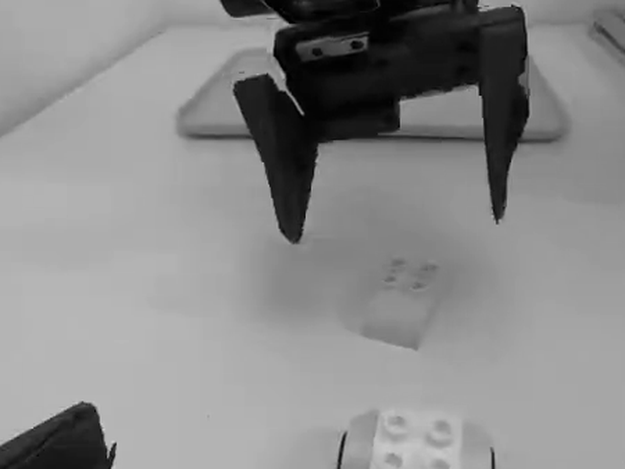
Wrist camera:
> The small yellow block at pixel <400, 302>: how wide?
The physical width of the small yellow block at pixel <400, 302> comes out to 1.3 inches.
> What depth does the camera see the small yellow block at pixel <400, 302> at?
Relative to the camera, the small yellow block at pixel <400, 302> sits at a depth of 11.4 inches.
